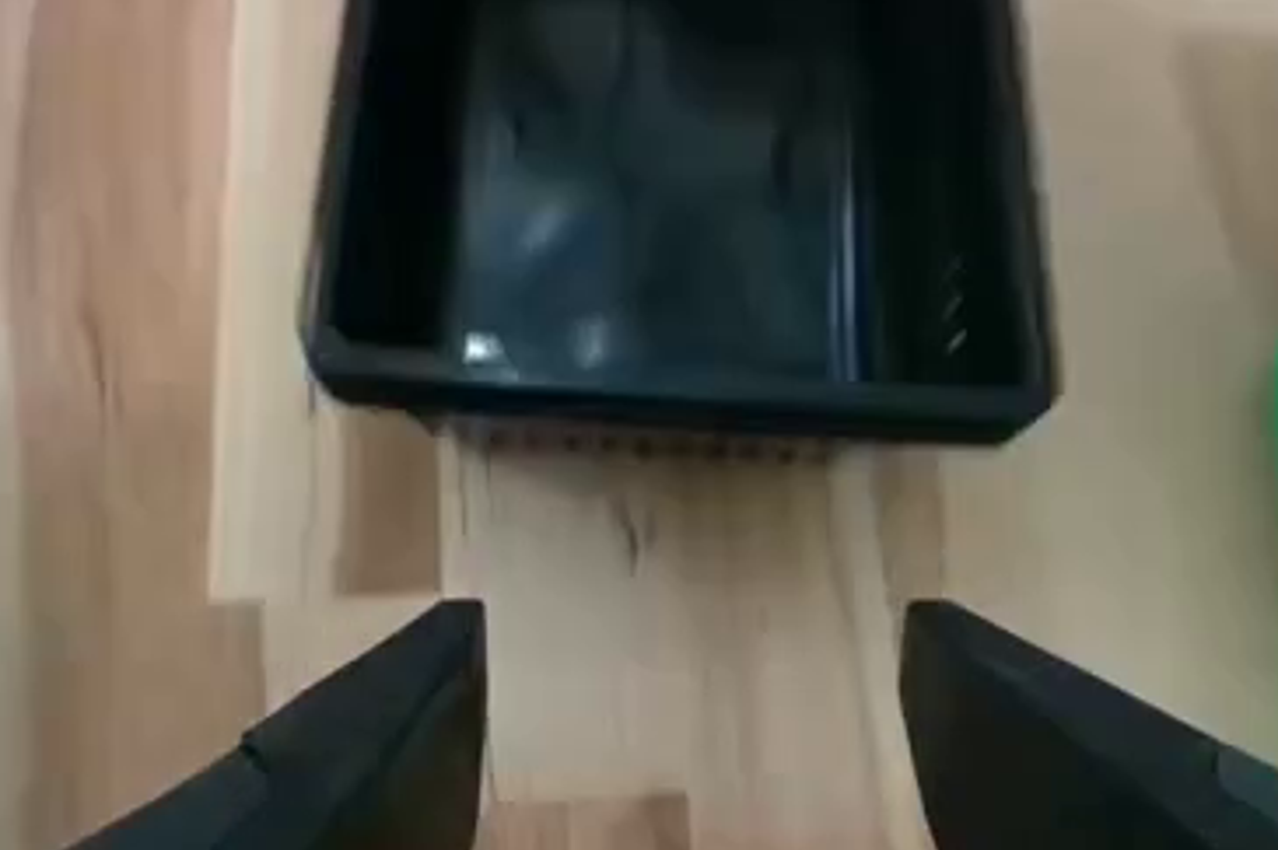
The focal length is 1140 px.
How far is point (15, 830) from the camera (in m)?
0.207
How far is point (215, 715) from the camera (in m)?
0.218
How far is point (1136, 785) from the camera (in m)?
0.068
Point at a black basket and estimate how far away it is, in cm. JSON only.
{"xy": [677, 218], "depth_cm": 26.0}
